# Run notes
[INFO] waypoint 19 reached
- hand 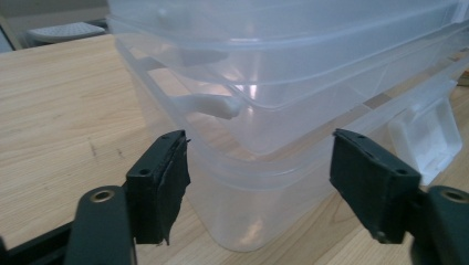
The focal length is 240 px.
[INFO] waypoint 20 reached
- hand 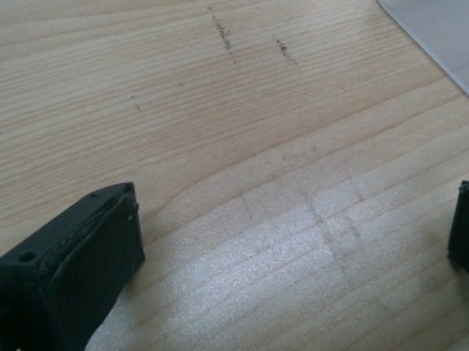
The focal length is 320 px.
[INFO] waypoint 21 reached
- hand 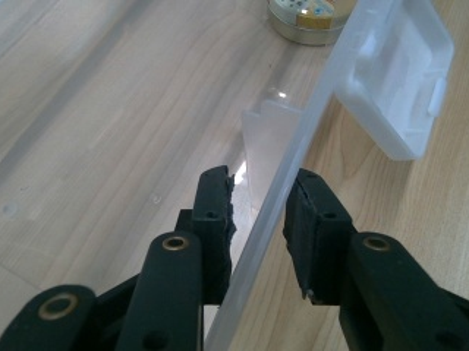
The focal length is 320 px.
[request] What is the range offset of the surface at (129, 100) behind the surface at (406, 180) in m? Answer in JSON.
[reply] {"value_m": 0.033}
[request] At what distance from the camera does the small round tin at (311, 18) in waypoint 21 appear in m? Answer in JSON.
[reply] {"value_m": 0.210}
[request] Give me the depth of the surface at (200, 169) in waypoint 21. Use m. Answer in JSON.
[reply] {"value_m": 0.196}
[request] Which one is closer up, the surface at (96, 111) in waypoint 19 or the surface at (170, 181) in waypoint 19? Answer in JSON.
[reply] {"value": "surface at (170, 181) in waypoint 19"}
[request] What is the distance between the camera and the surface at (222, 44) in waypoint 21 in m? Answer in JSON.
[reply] {"value_m": 0.236}
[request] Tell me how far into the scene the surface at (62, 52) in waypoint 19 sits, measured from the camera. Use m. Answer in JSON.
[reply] {"value_m": 0.376}
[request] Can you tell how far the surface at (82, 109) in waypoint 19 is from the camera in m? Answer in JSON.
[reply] {"value_m": 0.277}
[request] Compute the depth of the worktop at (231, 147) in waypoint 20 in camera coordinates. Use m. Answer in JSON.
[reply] {"value_m": 0.113}
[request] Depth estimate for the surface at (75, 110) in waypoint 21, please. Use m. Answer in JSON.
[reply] {"value_m": 0.219}
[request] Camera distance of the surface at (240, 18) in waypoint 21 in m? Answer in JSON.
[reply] {"value_m": 0.247}
